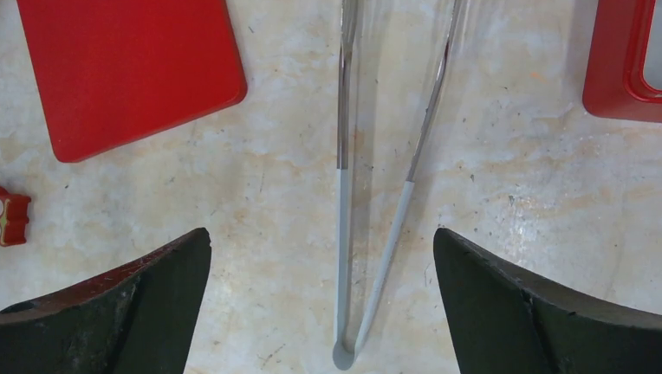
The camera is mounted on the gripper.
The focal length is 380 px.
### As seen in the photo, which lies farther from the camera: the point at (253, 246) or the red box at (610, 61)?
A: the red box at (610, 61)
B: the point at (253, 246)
B

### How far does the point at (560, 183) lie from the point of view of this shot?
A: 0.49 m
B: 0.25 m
B

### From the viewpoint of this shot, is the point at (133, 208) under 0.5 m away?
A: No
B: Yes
B

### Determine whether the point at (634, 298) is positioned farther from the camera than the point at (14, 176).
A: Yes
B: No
B

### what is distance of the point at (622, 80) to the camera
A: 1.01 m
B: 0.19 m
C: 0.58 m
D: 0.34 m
B

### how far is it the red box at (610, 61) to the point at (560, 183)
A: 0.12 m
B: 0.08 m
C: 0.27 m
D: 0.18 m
B

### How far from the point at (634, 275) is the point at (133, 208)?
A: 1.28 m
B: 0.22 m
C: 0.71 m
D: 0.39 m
D

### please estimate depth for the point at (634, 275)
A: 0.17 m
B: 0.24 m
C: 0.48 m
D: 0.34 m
B

